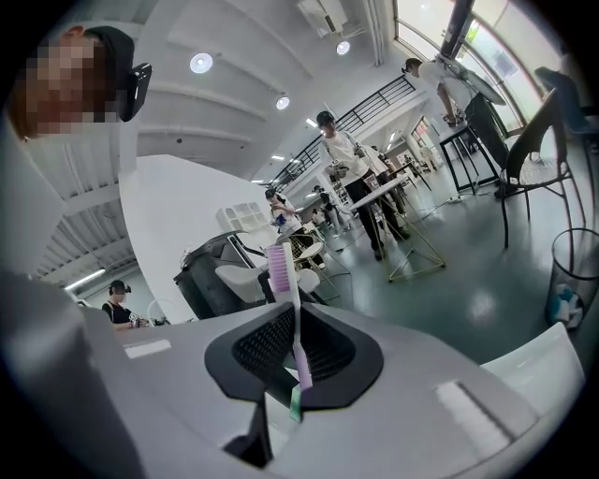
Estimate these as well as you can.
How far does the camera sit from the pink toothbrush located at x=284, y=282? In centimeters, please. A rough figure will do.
10 cm.
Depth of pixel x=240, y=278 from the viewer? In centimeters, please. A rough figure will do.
72 cm.
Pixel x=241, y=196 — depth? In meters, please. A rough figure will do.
3.30 m.
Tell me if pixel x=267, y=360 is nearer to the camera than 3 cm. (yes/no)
No.
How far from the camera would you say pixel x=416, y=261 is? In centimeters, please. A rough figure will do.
95 cm.
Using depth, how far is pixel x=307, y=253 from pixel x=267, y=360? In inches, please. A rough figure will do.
57 in.
